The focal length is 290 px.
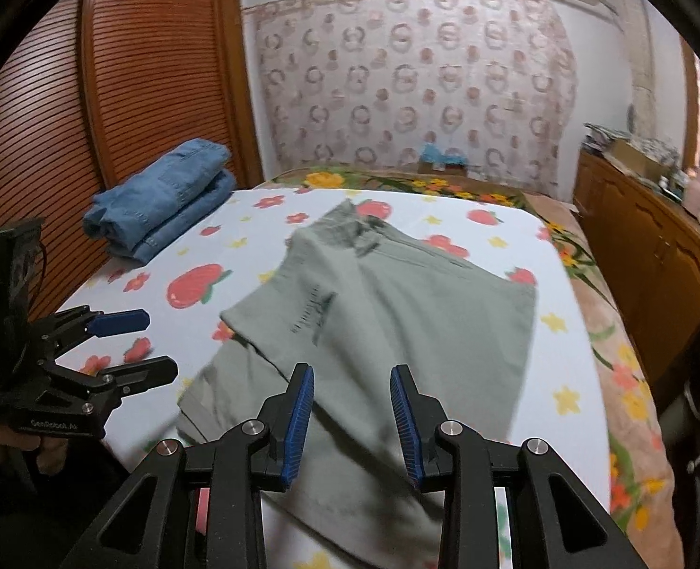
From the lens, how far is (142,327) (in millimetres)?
224

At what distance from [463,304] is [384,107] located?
6.608ft

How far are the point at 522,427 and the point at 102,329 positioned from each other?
353mm

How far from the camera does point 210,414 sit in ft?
0.621

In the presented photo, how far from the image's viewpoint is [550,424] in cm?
17.0

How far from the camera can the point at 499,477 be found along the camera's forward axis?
0.065 meters

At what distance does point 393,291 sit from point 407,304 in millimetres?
22

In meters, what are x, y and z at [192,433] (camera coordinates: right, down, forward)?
(-0.116, 0.107, 0.175)

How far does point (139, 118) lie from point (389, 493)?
1216mm

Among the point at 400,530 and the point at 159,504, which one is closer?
the point at 159,504

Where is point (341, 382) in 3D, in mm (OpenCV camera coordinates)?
(-6, 71, 207)

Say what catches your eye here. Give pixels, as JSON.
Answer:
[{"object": "wooden headboard", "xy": [94, 119]}]

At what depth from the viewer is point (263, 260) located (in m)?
0.377

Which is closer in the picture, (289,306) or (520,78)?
(289,306)

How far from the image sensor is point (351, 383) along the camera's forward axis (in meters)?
0.206

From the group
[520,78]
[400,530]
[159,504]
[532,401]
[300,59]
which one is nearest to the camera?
[159,504]

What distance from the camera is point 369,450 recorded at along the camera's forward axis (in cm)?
15.9

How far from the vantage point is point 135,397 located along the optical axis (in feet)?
0.702
